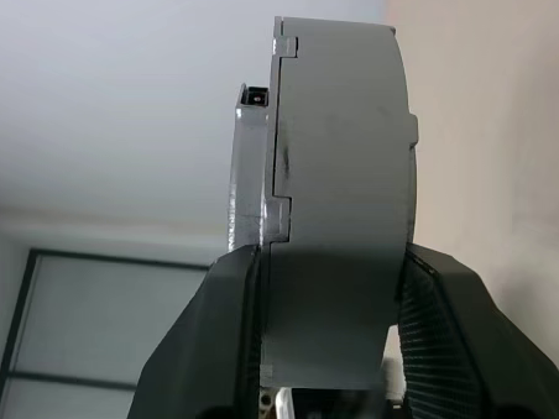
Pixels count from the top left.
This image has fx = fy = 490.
> How far back from the lens is the spot at 323,82 (millimetres)?
97 mm
> How far back from the lens is the spot at 322,333 (millimetres)?
95 mm
> How far back from the lens is the spot at 392,46 (millimetres)?
101 mm
> How far back from the lens is the spot at 377,62 (millimetres)?
99 mm
> How far back from the lens is the spot at 452,287 (millimetres)?
75 mm
> How far back from the lens is the spot at 287,261 (millimetres)?
88 mm
> Work out how far the spot at 314,176 is from the camera's viewpoint. Give it in millimetres.
89 mm
